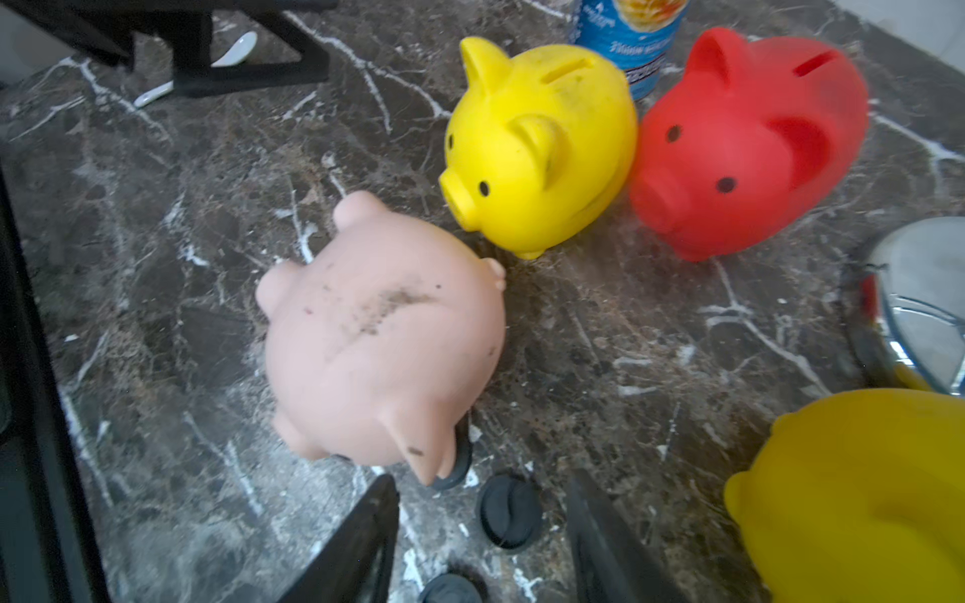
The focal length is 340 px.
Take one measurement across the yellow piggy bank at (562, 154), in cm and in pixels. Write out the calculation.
Physical size ≈ 10.4 cm
Edges: (446, 135), (630, 165)
Apparent size = sqrt((630 - 446)^2 + (165 - 135)^2) = 186 px
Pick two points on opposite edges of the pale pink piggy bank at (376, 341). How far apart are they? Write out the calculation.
Physical size ≈ 11.8 cm
Edges: (256, 292), (484, 386)
Apparent size = sqrt((484 - 256)^2 + (386 - 292)^2) = 247 px
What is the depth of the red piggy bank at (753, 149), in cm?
16.7
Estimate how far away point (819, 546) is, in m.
0.122
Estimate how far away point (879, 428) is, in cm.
13.0
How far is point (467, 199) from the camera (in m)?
0.190
